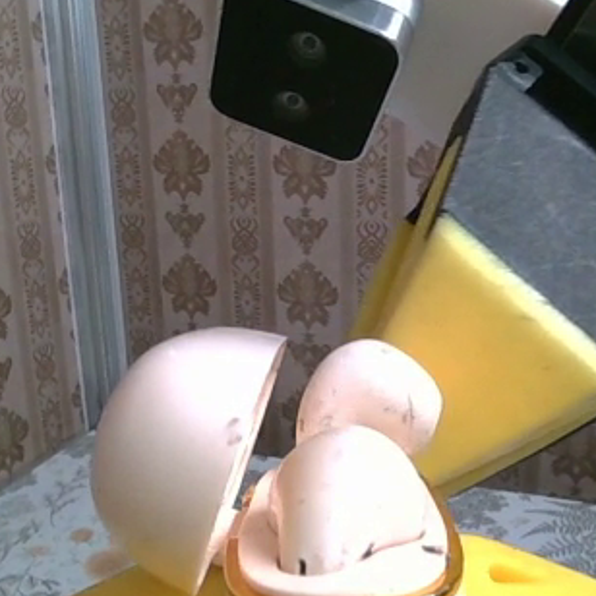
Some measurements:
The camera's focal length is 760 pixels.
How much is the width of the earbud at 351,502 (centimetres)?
roughly 1.5 cm
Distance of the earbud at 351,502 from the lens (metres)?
About 0.071 m from the camera.
